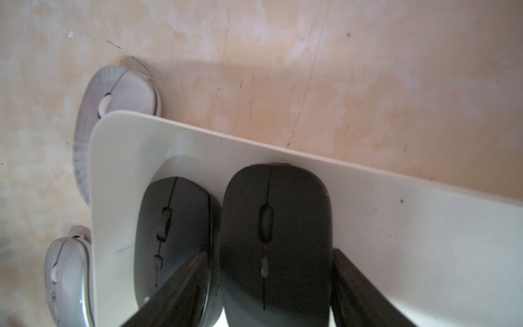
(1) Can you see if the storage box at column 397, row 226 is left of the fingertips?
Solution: No.
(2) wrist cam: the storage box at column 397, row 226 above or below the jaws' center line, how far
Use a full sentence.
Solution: According to the wrist camera, the storage box at column 397, row 226 sits relative to the claw's center line at 2 cm up.
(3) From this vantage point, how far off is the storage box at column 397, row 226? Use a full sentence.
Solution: Looking through the camera, the storage box at column 397, row 226 is about 9 cm away.
